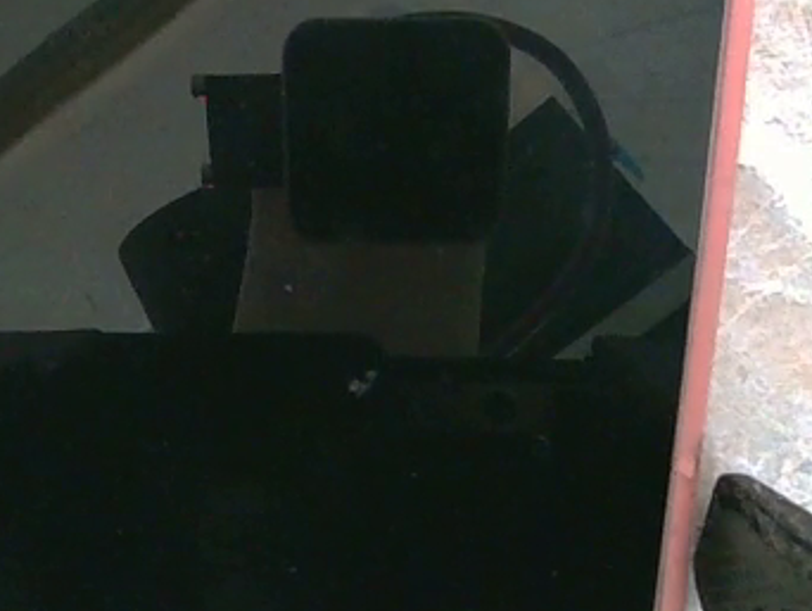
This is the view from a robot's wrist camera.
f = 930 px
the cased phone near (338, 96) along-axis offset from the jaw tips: 0.5 inches.
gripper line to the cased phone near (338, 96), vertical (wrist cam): 1.7 inches up.
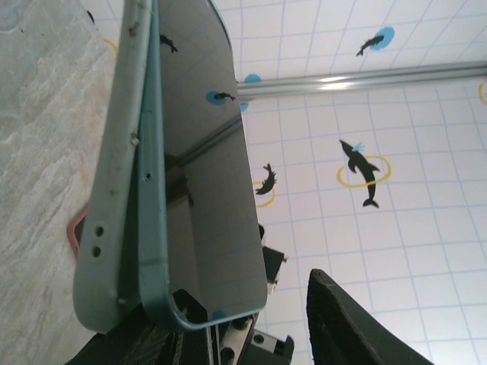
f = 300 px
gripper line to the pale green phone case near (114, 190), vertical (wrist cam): 1.5 inches up.
